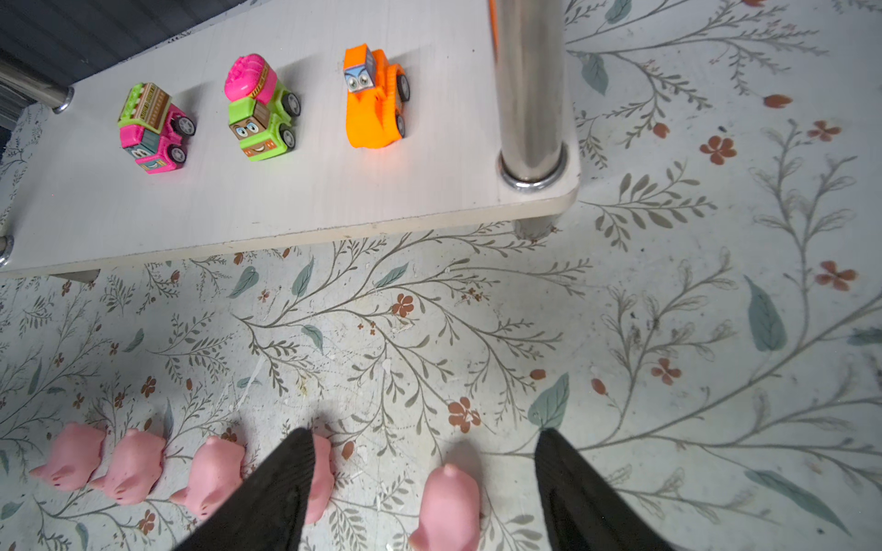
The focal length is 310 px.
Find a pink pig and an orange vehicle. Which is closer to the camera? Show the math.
Pink pig: pixel (130, 479), depth ≈ 22.3 cm
Orange vehicle: pixel (378, 87), depth ≈ 15.4 cm
Compare the depths: 15.4 < 22.3
Closer to the camera: orange vehicle
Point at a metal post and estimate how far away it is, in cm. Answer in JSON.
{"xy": [528, 21], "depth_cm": 7.6}
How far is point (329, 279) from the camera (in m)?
0.240
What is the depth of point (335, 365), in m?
0.220
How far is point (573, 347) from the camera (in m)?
0.175
